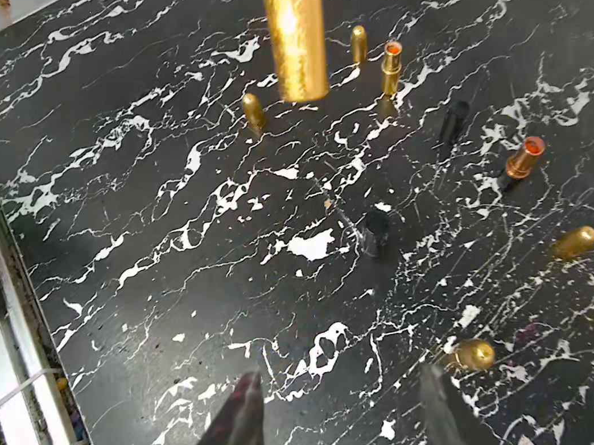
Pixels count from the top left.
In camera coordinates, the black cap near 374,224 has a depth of 12.9 inches.
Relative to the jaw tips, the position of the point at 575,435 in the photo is lower.
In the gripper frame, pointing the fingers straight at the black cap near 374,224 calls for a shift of 0.9 inches right and 3.8 inches down.
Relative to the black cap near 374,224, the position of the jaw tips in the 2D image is lower.
